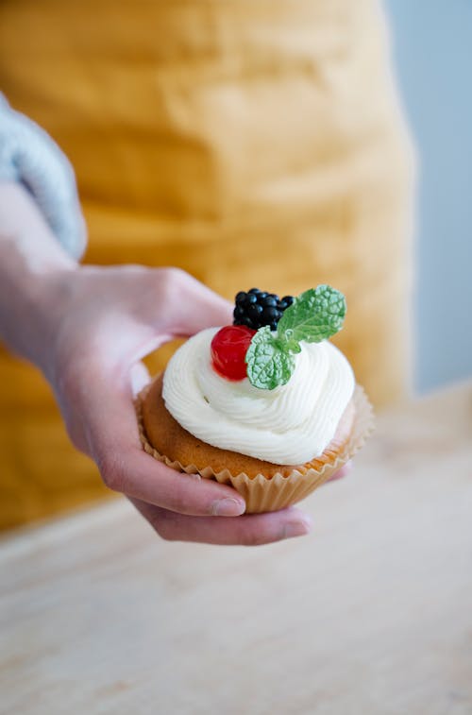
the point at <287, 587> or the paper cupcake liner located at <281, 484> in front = paper cupcake liner located at <281, 484>
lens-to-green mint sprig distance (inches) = 15.5
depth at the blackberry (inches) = 15.6
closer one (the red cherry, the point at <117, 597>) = red cherry
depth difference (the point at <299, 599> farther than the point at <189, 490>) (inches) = 3.2
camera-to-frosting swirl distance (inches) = 15.8
